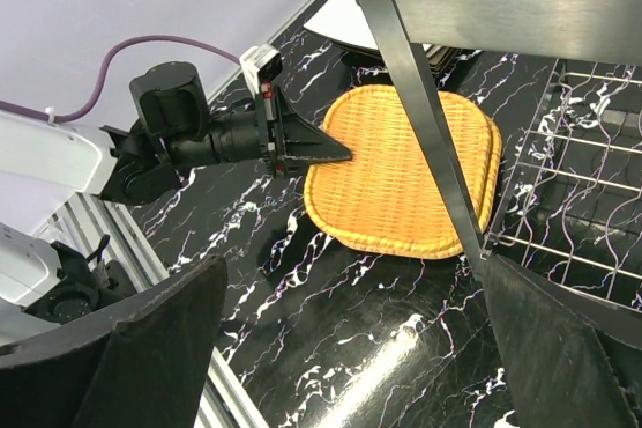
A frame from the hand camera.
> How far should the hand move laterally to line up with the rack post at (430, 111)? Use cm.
Right 4.1 cm
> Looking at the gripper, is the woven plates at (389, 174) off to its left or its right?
Right
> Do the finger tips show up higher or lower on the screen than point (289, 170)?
Lower
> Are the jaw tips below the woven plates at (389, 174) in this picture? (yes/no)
Yes
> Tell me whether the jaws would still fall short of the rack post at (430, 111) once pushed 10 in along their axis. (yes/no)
No
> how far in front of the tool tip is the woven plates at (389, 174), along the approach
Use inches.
12.1 in
